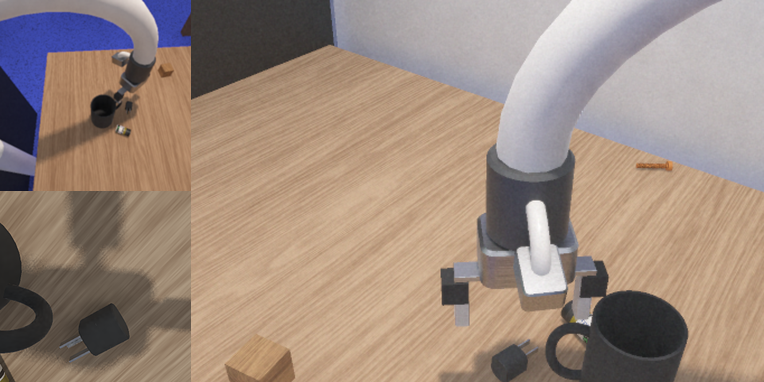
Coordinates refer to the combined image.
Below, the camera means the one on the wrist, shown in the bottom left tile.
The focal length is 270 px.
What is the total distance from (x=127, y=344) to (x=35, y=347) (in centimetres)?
7.3

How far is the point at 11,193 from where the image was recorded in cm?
18.3

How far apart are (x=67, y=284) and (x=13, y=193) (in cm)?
7.3

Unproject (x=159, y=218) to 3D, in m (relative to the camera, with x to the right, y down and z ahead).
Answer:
(0.043, -0.046, 0.182)

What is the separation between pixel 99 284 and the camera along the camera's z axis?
0.196 metres

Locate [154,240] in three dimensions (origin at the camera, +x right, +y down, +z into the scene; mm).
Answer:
(40, -32, 186)

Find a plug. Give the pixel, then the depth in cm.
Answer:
(99, 332), 17.7 cm

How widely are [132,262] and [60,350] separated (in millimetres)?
89

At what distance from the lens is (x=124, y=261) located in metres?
0.191

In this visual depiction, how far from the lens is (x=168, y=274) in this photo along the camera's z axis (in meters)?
0.191

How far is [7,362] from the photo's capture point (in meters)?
0.217

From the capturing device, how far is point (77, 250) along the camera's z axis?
19.0cm

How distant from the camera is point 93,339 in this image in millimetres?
178

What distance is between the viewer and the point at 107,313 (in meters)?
0.178
